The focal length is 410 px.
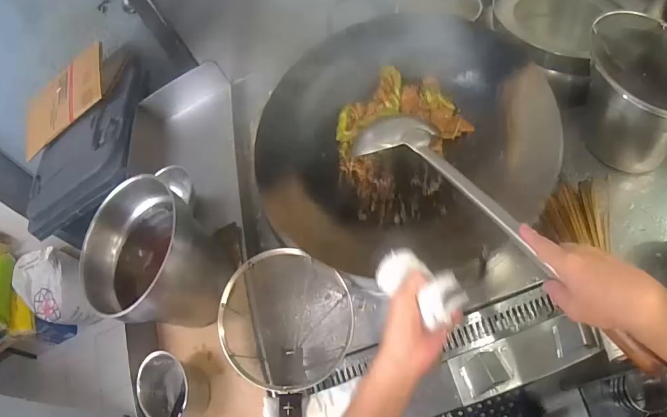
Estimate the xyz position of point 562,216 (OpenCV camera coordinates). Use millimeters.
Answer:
(365, 5, 586)

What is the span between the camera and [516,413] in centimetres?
109.2

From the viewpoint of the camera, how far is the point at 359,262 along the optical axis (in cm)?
59.2

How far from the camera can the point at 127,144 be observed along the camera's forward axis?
0.914 meters

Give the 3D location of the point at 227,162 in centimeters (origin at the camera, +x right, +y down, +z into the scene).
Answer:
(-24.4, -10.8, 91.4)

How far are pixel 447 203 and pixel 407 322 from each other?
0.301 m

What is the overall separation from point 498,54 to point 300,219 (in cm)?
41.9

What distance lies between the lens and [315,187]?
2.080 feet

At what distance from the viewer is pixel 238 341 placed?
2.214ft

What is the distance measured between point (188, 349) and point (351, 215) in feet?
1.307

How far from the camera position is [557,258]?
0.328 meters

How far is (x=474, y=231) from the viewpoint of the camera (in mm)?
656

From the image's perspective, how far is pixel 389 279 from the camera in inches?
18.25

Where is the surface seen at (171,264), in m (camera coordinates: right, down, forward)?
(-0.239, 0.072, 0.561)

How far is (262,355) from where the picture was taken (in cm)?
67.0
